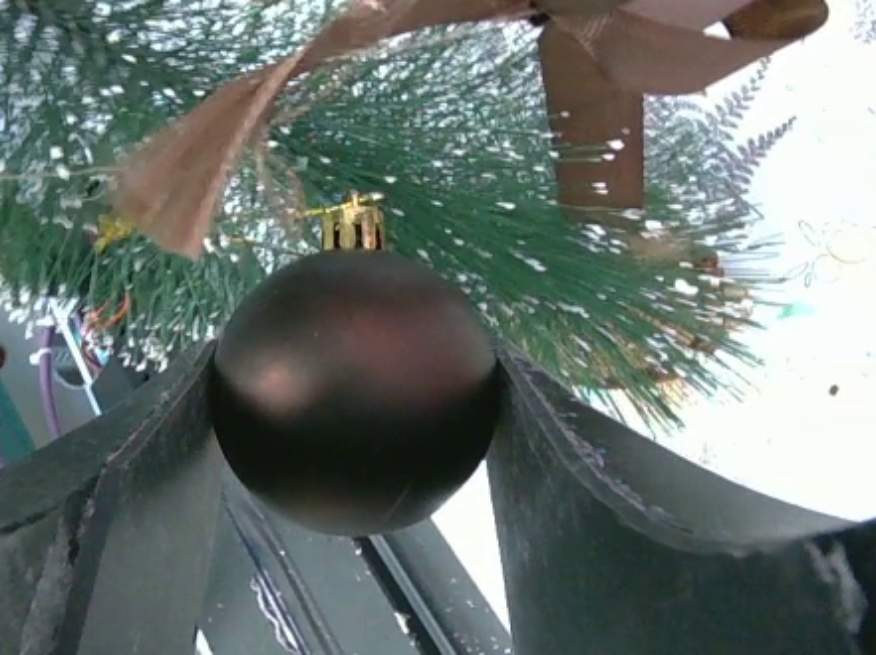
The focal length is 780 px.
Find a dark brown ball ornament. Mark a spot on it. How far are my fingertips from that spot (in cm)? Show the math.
Where the fingertips would meet: pixel (350, 364), depth ≈ 14.9 cm
Dark brown ball ornament: pixel (352, 395), depth ≈ 11.5 cm
Forward = object depth - fingertip depth = 11.5 - 14.9 = -3.4 cm
Right of the fingertips ≈ 0.1 cm
Down from the fingertips ≈ 0.0 cm
Distance = √(forward² + right² + down²) = √((-3.4)² + 0.1² + 0.0²) = 3.4 cm
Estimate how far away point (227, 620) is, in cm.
41.5
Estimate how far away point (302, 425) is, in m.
0.115
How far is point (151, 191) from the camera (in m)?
0.098
